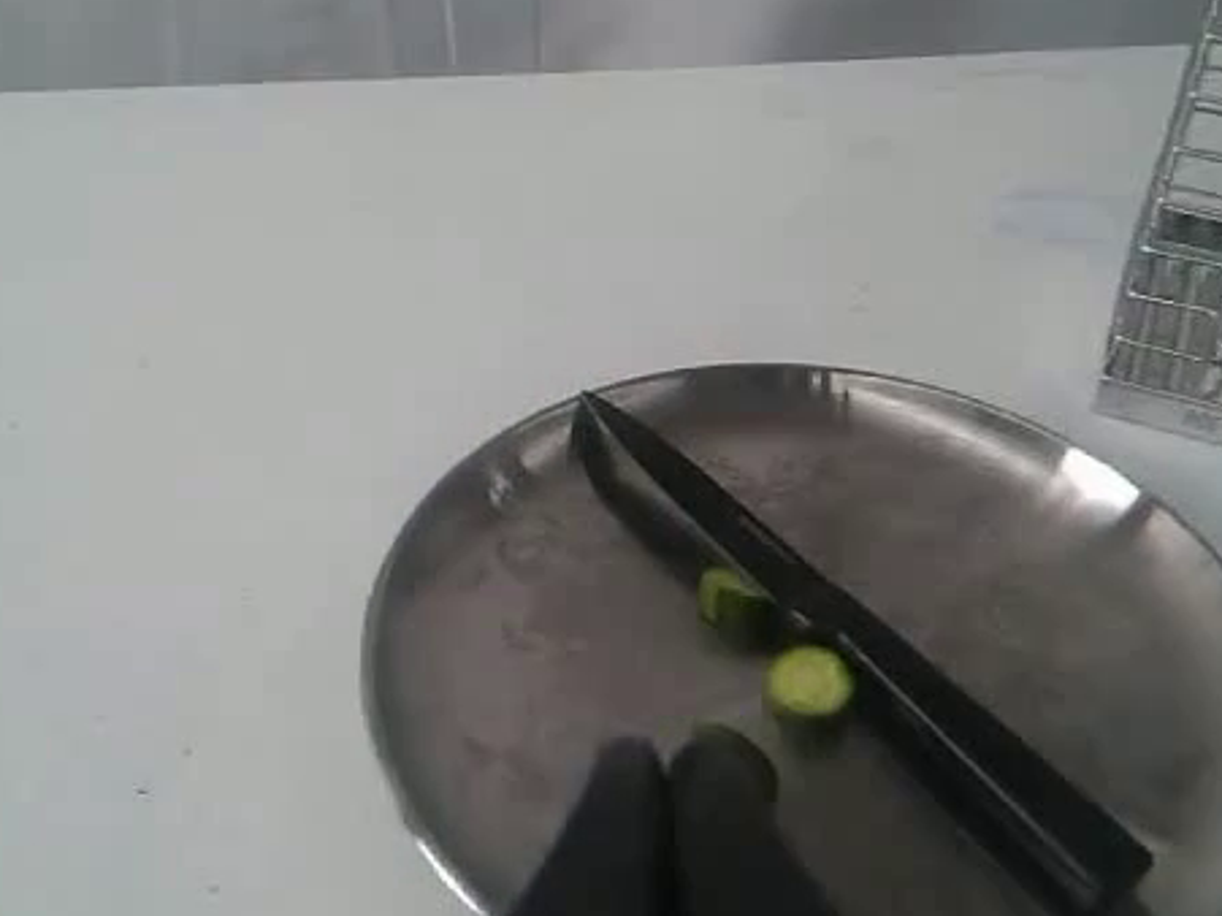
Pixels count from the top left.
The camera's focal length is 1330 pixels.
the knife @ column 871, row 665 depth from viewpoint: 36.8 cm
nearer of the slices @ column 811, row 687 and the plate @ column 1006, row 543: the slices
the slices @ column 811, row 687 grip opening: 2.5 cm
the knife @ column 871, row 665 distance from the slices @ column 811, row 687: 1.8 cm
